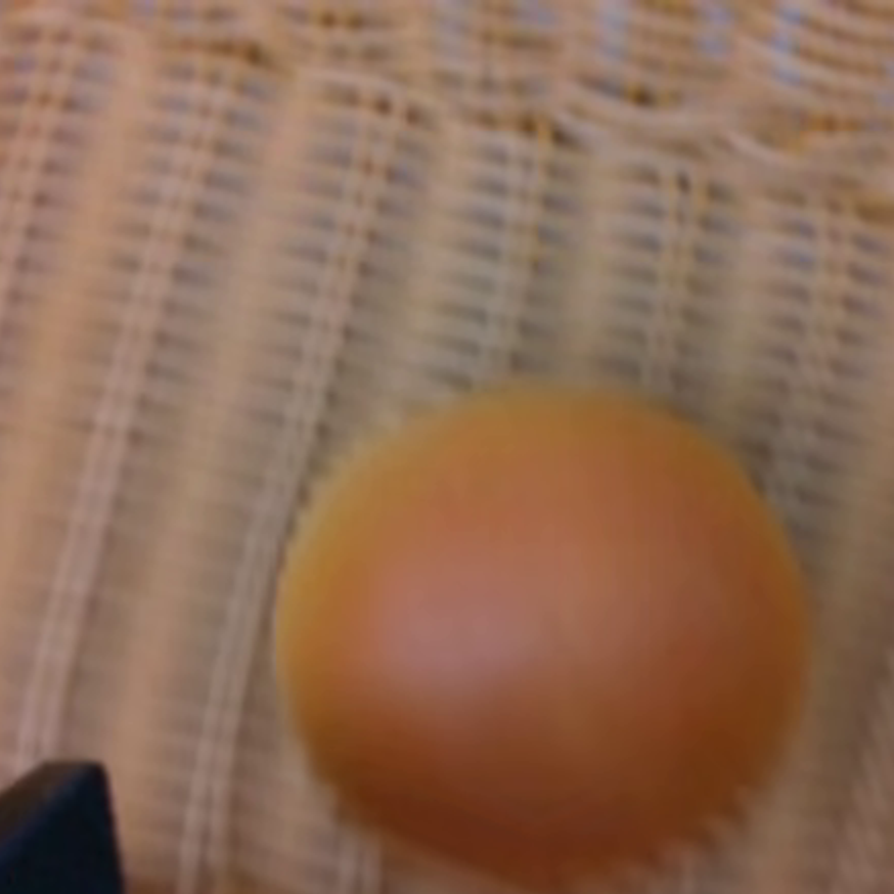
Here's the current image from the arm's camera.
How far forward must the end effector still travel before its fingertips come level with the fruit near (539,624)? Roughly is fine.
0.03 metres
